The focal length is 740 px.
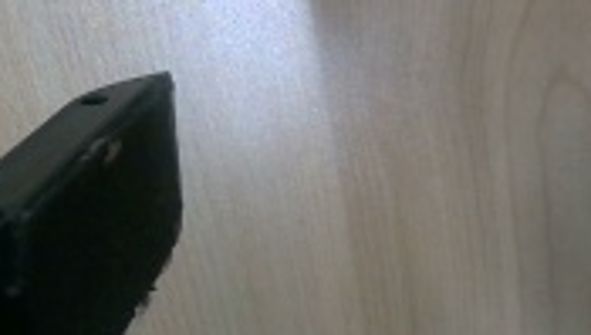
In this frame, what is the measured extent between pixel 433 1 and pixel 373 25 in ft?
0.041

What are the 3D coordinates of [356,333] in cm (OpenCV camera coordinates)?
(1.4, 3.7, 17.0)

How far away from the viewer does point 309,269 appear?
0.165 meters

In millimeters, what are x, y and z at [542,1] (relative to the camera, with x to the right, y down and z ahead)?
(46, -31, 129)

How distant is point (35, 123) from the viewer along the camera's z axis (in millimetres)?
161

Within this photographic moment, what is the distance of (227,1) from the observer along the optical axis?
142 mm

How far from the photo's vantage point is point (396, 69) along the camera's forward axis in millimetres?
141

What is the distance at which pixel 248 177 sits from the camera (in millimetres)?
157

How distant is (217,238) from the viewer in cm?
16.6

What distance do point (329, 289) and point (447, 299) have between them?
0.026 meters

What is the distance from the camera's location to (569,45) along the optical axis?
5.20 inches

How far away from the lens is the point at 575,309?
0.157 metres

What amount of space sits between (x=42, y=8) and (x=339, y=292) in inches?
3.35

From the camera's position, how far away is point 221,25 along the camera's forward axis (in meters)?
0.144

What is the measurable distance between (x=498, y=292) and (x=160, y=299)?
2.98 inches

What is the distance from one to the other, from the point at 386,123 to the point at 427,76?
0.013 meters

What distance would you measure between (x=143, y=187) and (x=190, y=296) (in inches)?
3.44

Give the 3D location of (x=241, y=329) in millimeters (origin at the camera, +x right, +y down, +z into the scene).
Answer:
(-11, 36, 175)
